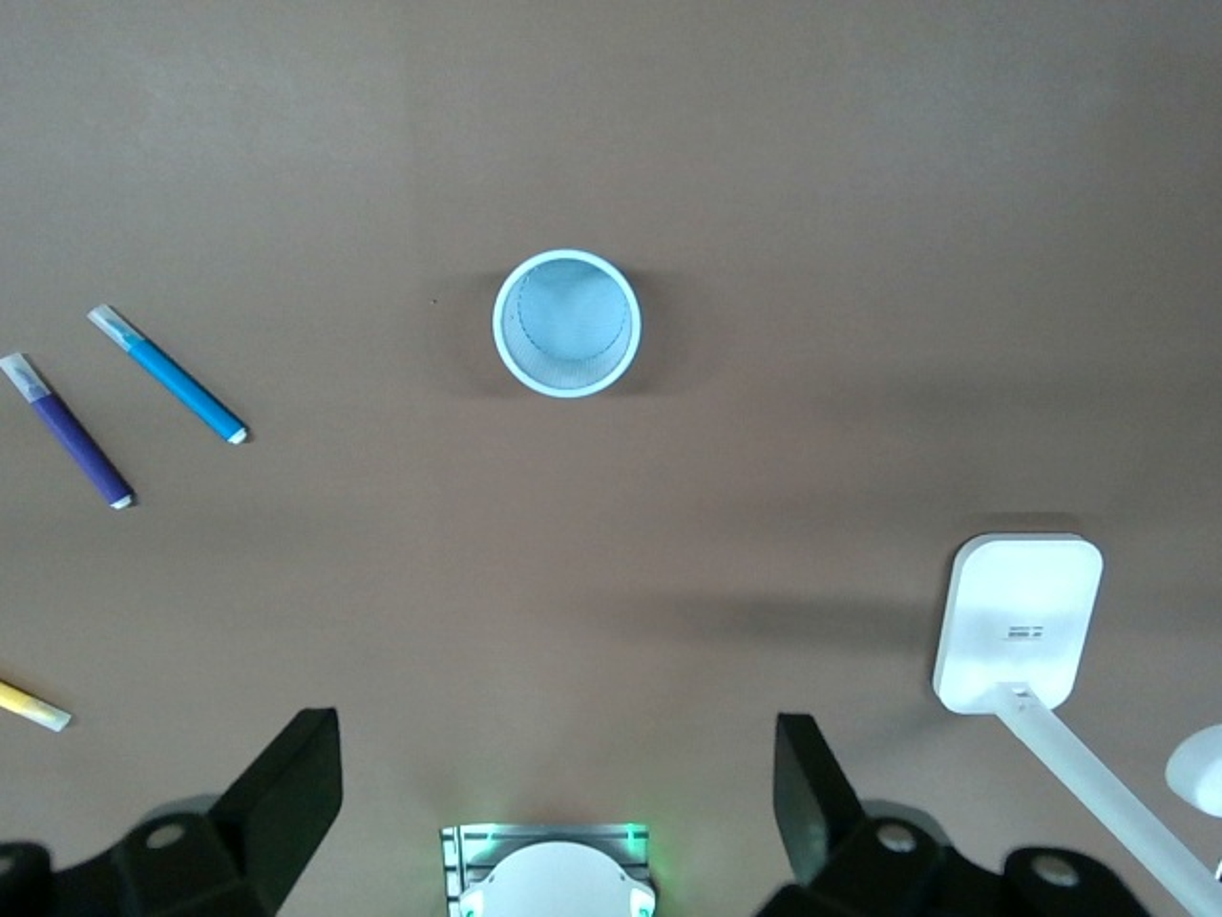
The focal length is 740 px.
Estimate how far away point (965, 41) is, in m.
0.488
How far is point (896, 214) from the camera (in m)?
0.523
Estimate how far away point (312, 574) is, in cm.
60.4
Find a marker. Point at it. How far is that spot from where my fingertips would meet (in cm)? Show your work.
Where the fingertips would meet: pixel (566, 730), depth ~ 16.4 cm
Marker: pixel (104, 316), depth ~ 53.2 cm
Forward = object depth - fingertip depth = 53.2 - 16.4 = 36.8 cm
Right of the fingertips ~ -36.1 cm
Down from the fingertips ~ -16.5 cm
Total distance = sqrt(forward**2 + right**2 + down**2) = sqrt(36.8**2 + (-36.1)**2 + (-16.5)**2) = 54.1 cm
